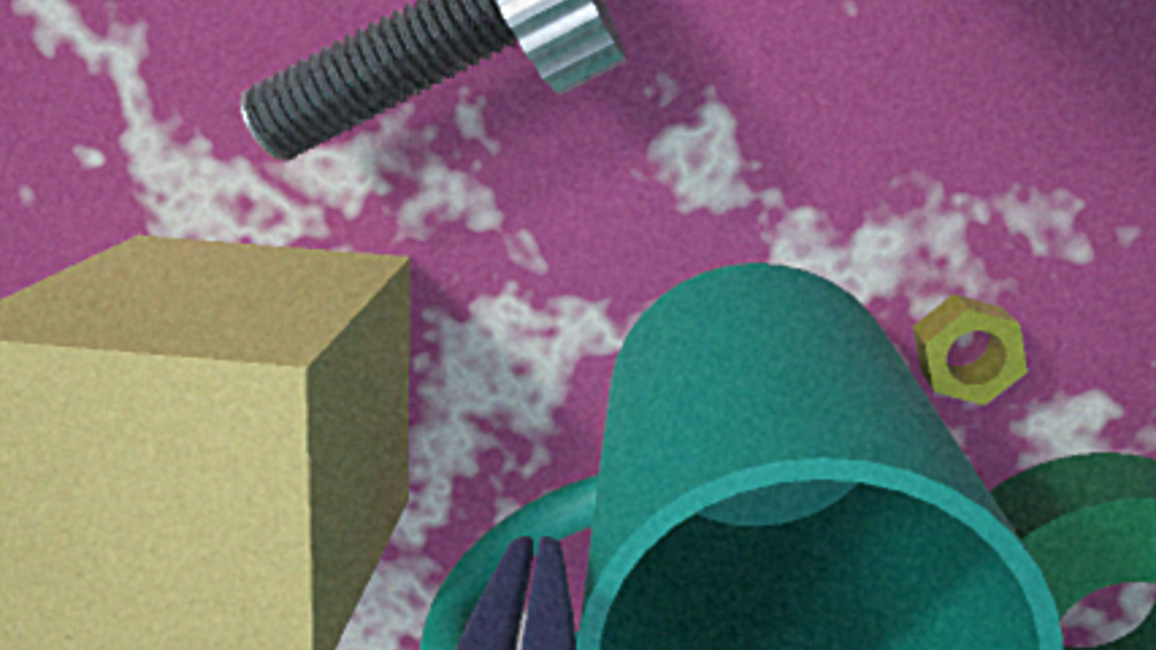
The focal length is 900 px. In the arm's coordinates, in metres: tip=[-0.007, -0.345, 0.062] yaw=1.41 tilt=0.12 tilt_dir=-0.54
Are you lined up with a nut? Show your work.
Nut: pixel (986, 366)
Where the gripper would land: (581, 344)
Gap right in the picture ≈ 0.088 m
Gap up in the picture ≈ 0.000 m
Picture right, in the arm's axes = (cos(yaw), sin(yaw)) = (cos(1.41), sin(1.41)) = (0.160, 0.987)
Picture up, in the arm's axes = (-sin(yaw), cos(yaw)) = (-0.987, 0.160)
Move = gap right * picture right + gap up * picture up = 0.088 * (0.160, 0.987) + 0.000 * (-0.987, 0.160) = (0.014, 0.087) m
New position = tip + move = (-0.007, -0.345) + (0.014, 0.087) = (0.007, -0.258) m
Distance to move = sqrt(0.014^2 + 0.087^2) = 0.088 m
Lined up (within 0.02 m)? 0.088 >= 0.02, so no
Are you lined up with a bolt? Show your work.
Bolt: pixel (453, 25)
Where the gripper would land: (581, 344)
Gap right in the picture ≈ -0.021 m
Gap up in the picture ≈ 0.071 m
Picture right, in the arm's axes = (cos(yaw), sin(yaw)) = (cos(1.41), sin(1.41)) = (0.160, 0.987)
Picture up, in the arm's axes = (-sin(yaw), cos(yaw)) = (-0.987, 0.160)
Move = gap right * picture right + gap up * picture up = -0.021 * (0.160, 0.987) + 0.071 * (-0.987, 0.160) = (-0.073, -0.009) m
New position = tip + move = (-0.007, -0.345) + (-0.073, -0.009) = (-0.080, -0.354) m
Distance to move = sqrt((-0.073)^2 + (-0.009)^2) = 0.074 m
Lined up (within 0.02 m)? 0.074 >= 0.02, so no
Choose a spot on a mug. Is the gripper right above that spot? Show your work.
Mug: pixel (789, 599)
Where the gripper would land: (581, 344)
Gap right in the picture ≈ 0.045 m
Gap up in the picture ≈ -0.041 m
Picture right, in the arm's axes = (cos(yaw), sin(yaw)) = (cos(1.41), sin(1.41)) = (0.160, 0.987)
Picture up, in the arm's axes = (-sin(yaw), cos(yaw)) = (-0.987, 0.160)
Move = gap right * picture right + gap up * picture up = 0.045 * (0.160, 0.987) + (-0.041) * (-0.987, 0.160) = (0.048, 0.038) m
New position = tip + move = (-0.007, -0.345) + (0.048, 0.038) = (0.041, -0.307) m
Distance to move = sqrt(0.048^2 + 0.038^2) = 0.061 m
Lined up (within 0.02 m)? 0.061 >= 0.02, so no
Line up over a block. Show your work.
Block: pixel (180, 456)
Where the gripper would land: (581, 344)
Gap right in the picture ≈ -0.059 m
Gap up in the picture ≈ 0.004 m
Picture right, in the arm's axes = (cos(yaw), sin(yaw)) = (cos(1.41), sin(1.41)) = (0.160, 0.987)
Picture up, in the arm's axes = (-sin(yaw), cos(yaw)) = (-0.987, 0.160)
Move = gap right * picture right + gap up * picture up = -0.059 * (0.160, 0.987) + 0.004 * (-0.987, 0.160) = (-0.013, -0.058) m
New position = tip + move = (-0.007, -0.345) + (-0.013, -0.058) = (-0.020, -0.403) m
Distance to move = sqrt((-0.013)^2 + (-0.058)^2) = 0.059 m
Lined up before moving (within 0.02 m)? 0.059 >= 0.02, so no
